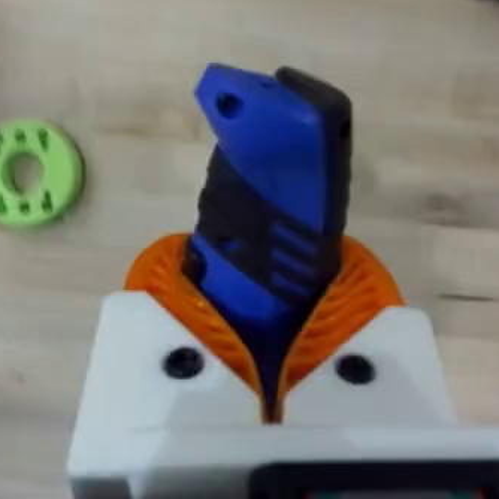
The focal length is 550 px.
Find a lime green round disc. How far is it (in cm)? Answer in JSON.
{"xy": [23, 138], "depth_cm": 46.3}
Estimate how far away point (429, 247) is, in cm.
47.2
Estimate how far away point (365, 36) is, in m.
0.47
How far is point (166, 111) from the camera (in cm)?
47.6
